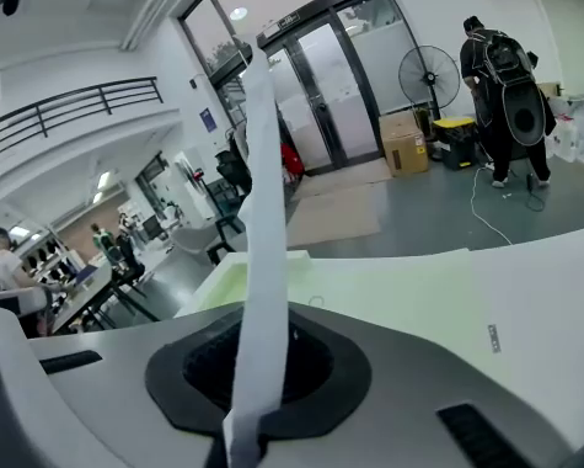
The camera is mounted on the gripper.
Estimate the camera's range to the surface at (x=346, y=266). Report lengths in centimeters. 38.5 centimeters.
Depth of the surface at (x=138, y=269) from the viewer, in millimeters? 2590 millimeters.
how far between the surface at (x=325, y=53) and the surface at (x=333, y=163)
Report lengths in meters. 1.822 meters.
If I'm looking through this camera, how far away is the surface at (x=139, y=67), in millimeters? 2329 millimeters.
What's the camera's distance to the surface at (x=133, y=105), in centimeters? 239.0 centimeters.
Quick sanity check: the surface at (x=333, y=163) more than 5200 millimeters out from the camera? No.
